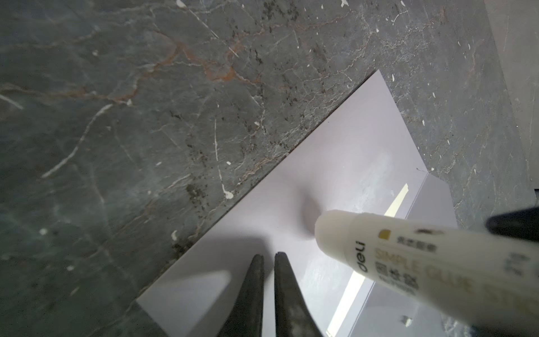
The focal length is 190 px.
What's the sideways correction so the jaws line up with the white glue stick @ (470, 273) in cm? right by 5 cm
